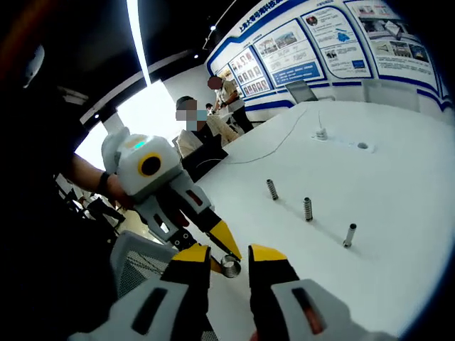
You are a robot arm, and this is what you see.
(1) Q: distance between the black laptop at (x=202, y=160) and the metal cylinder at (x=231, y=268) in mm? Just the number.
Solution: 581
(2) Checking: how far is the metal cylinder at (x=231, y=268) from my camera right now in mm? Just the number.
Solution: 133
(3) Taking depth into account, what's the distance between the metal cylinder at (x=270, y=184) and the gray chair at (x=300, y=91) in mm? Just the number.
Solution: 1969
